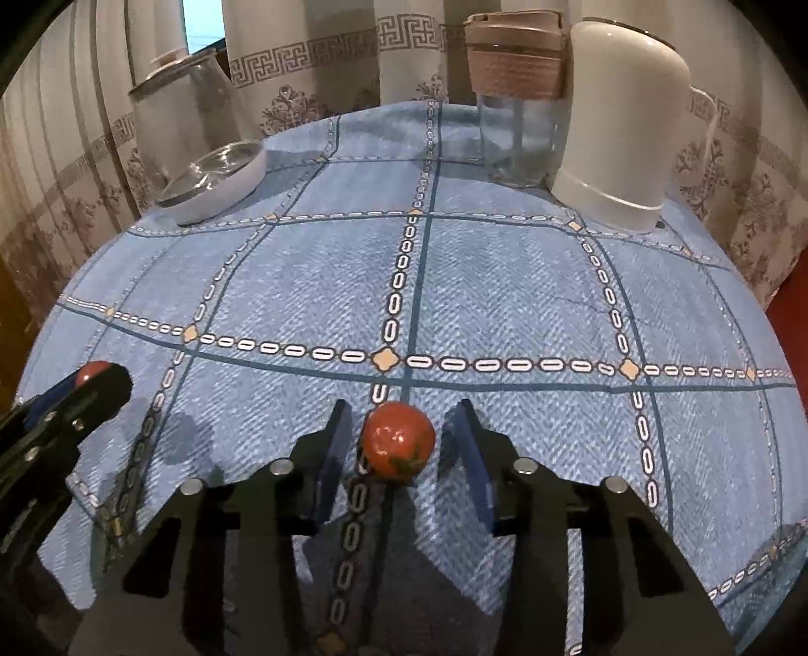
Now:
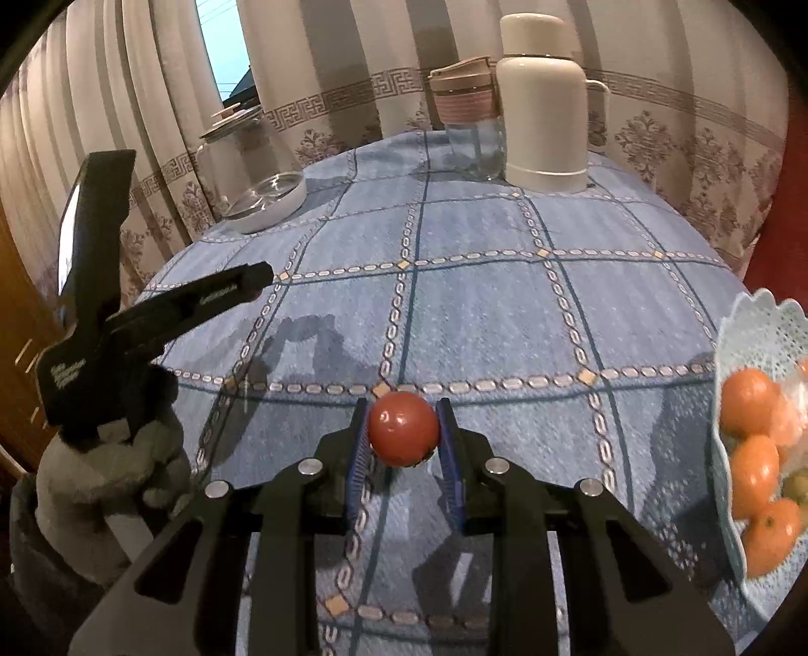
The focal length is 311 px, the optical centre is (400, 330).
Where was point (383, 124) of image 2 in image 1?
[383, 87]
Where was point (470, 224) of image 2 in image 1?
[511, 276]
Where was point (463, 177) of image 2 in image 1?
[489, 177]
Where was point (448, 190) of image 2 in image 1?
[469, 196]
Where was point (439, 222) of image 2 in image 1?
[455, 262]
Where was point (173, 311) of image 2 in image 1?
moved
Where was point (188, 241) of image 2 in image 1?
[138, 215]
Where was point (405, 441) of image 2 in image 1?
moved
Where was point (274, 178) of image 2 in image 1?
[225, 149]
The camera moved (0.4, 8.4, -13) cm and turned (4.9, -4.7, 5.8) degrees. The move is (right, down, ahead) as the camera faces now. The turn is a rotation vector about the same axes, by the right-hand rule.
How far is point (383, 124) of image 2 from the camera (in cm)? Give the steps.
Match in image 1: (383, 87)
Lens distortion: too large to triangulate
Depth ≈ 46.5 cm
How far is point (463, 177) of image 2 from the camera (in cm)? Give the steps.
Match in image 1: (489, 177)
Lens distortion: too large to triangulate
Depth ≈ 40.6 cm
